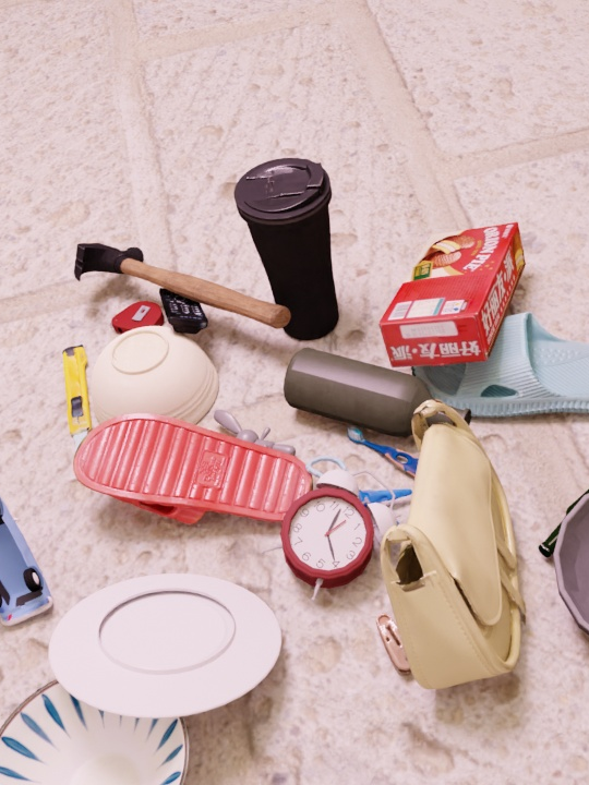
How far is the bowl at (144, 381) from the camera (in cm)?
115.9
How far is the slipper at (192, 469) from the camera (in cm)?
106.2
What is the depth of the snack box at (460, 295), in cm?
114.5
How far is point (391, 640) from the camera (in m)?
0.923
